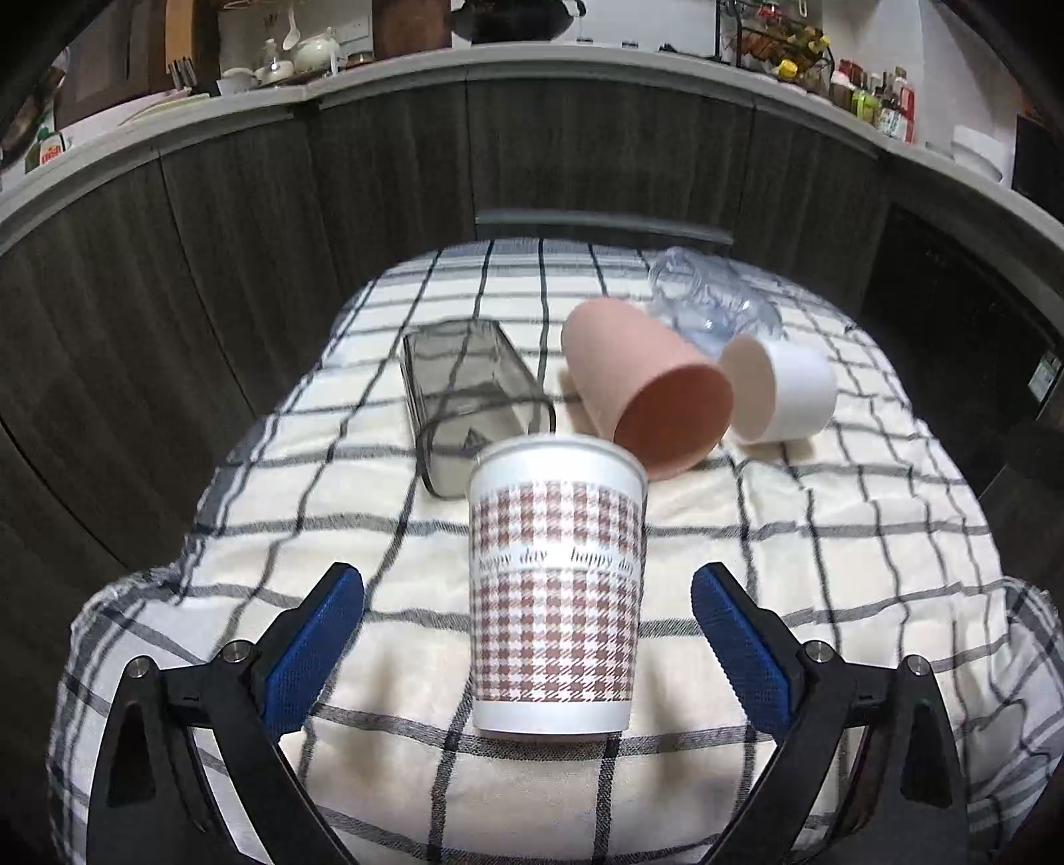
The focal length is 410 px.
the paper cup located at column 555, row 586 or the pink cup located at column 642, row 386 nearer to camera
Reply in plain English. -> From the camera's viewpoint, the closer of the paper cup located at column 555, row 586 and the pink cup located at column 642, row 386 is the paper cup.
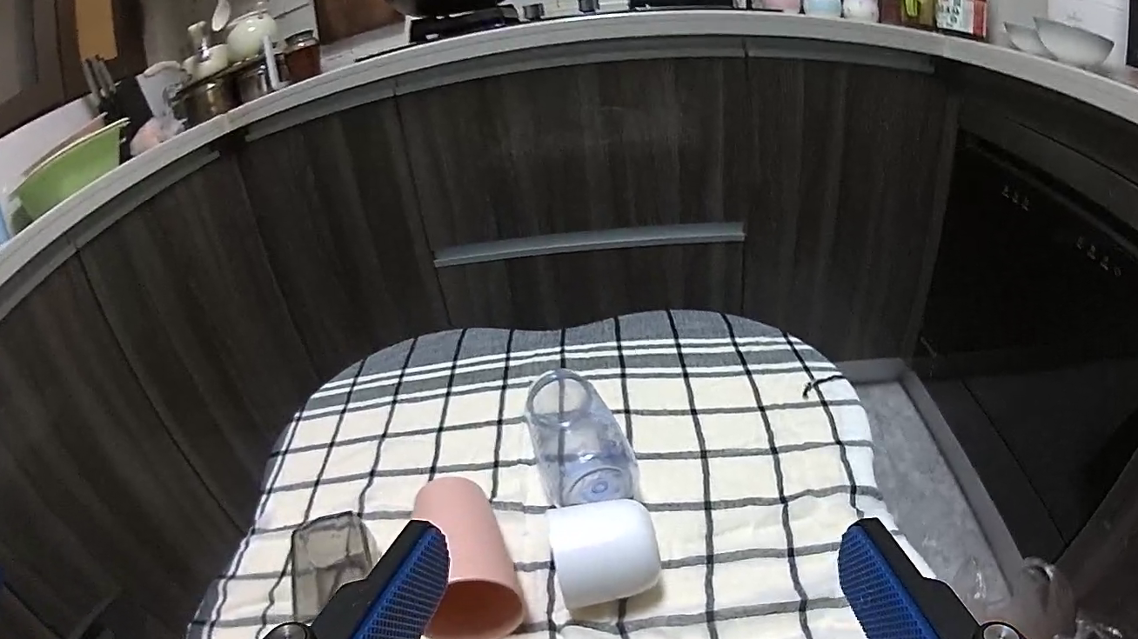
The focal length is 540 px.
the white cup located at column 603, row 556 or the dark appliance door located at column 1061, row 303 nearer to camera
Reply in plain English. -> From the camera's viewpoint, the closer of the white cup located at column 603, row 556 and the dark appliance door located at column 1061, row 303 is the white cup.
